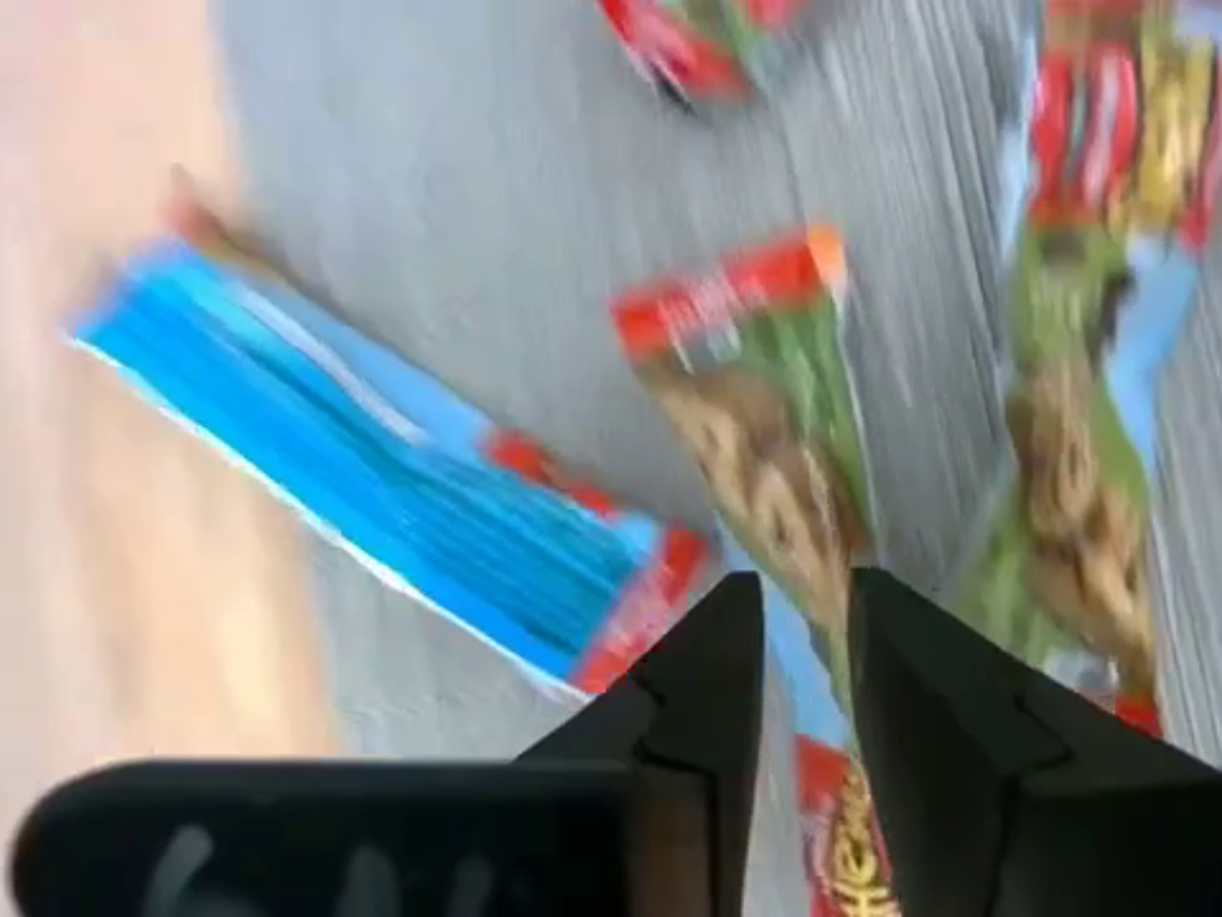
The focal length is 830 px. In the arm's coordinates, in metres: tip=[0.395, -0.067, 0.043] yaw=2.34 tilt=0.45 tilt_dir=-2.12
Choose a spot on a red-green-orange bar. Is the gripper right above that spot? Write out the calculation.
Red-green-orange bar: at (767, 436)
Spot straight below the gripper: (817, 592)
Offset right in the picture ~ -0.008 m
Offset up in the picture ~ 0.027 m
Picture right, in the arm's axes = (cos(yaw), sin(yaw)) = (cos(2.34), sin(2.34)) = (-0.696, 0.718)
Picture up, in the arm's axes = (-sin(yaw), cos(yaw)) = (-0.718, -0.696)
Move = offset right * picture right + offset up * picture up = -0.008 * (-0.696, 0.718) + 0.027 * (-0.718, -0.696) = (-0.014, -0.025) m
New position = tip + move = (0.395, -0.067) + (-0.014, -0.025) = (0.381, -0.092) m
Length of the move = sqrt((-0.014)**2 + (-0.025)**2) = 0.029 m
Lined up (within 0.02 m)? 0.029 >= 0.02, so no
